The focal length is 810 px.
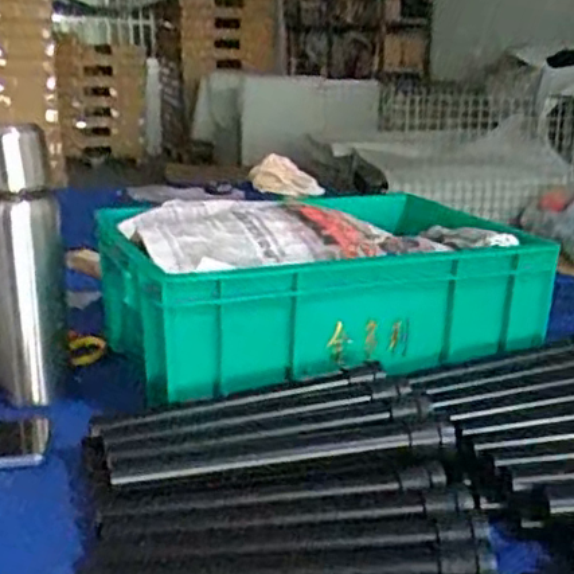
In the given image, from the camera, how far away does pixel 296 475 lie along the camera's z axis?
1.862 feet

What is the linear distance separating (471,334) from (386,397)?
0.181m

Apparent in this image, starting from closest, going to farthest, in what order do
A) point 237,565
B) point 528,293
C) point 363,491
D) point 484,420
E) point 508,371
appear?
point 237,565, point 363,491, point 484,420, point 508,371, point 528,293

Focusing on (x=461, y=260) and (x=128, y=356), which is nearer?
(x=461, y=260)

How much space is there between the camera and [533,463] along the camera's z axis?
22.25 inches

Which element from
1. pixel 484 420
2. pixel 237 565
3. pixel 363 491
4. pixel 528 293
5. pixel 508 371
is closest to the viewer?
pixel 237 565

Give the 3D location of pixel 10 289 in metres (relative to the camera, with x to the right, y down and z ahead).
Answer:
(-0.248, 0.003, 0.732)

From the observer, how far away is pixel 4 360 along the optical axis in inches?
29.58

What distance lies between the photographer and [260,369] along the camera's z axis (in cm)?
70.6

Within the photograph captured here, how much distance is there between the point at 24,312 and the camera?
0.736 meters

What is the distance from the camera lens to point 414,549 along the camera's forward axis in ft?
1.629

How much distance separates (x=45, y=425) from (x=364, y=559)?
0.332m

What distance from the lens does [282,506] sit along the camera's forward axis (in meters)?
0.546

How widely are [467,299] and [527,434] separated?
193 millimetres

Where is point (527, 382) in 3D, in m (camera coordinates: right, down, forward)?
(0.208, 0.082, 0.688)

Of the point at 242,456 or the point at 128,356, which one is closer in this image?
the point at 242,456

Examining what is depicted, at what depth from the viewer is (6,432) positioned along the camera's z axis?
27.08 inches

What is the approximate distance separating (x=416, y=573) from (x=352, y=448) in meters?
0.130

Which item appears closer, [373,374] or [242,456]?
[242,456]

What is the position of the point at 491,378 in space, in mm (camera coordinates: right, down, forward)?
(178, 79, 694)

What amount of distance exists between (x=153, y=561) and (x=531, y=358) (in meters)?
0.406

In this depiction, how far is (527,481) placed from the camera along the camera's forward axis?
54.5 cm

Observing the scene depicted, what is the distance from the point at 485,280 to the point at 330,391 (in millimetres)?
212
